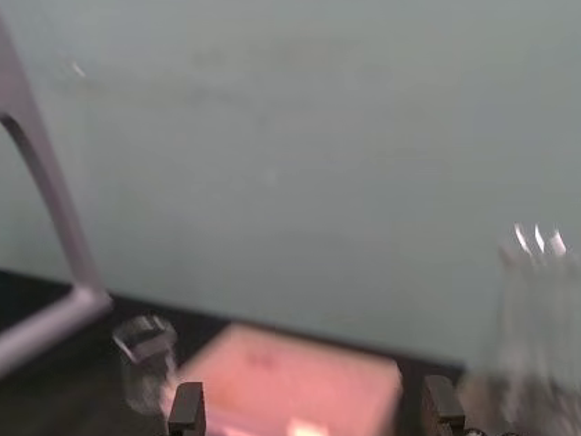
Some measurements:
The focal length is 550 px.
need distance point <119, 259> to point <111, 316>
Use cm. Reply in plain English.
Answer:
A straight line from point <119, 259> to point <111, 316> would be 41.5 cm long.
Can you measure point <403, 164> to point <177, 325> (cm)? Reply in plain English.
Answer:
The estimated distance from point <177, 325> to point <403, 164> is 33.4 cm.
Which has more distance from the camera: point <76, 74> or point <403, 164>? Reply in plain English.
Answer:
Given point <403, 164> and point <76, 74>, the farther one from the lens is point <76, 74>.
